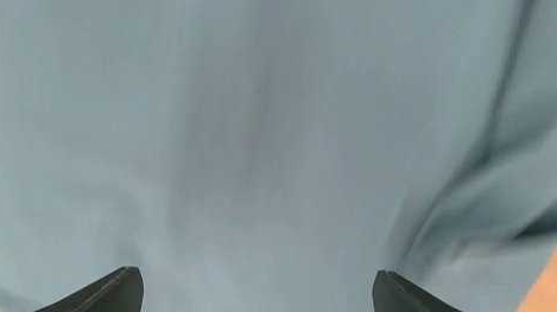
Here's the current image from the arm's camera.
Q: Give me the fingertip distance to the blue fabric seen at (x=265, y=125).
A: 122 millimeters
